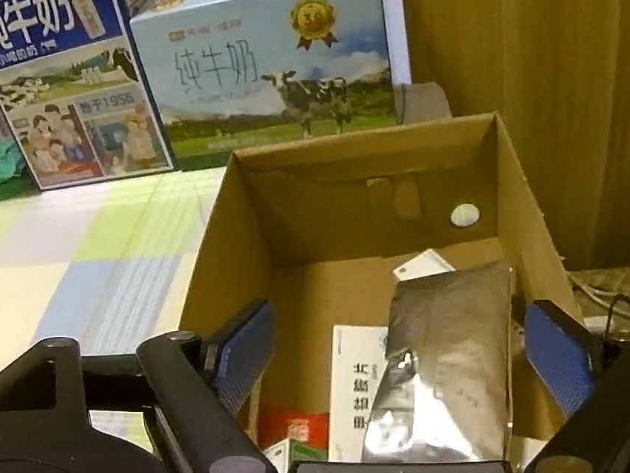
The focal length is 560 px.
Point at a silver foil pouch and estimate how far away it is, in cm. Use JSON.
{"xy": [440, 408], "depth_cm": 30.1}
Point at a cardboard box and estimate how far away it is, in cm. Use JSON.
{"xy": [271, 52], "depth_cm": 57.3}
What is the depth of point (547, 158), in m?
0.86
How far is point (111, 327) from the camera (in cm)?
46.2
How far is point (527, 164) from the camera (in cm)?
86.7
